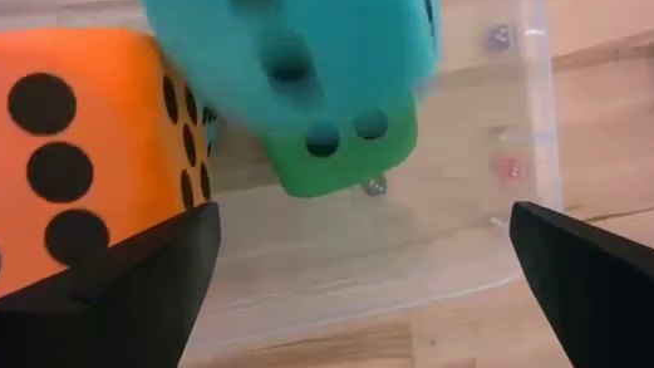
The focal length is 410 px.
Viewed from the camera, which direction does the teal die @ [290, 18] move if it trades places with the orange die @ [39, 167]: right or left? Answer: left
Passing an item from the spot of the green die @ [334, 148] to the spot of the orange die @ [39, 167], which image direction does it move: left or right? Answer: left
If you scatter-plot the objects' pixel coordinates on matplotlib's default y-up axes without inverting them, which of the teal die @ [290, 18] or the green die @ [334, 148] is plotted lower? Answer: the teal die
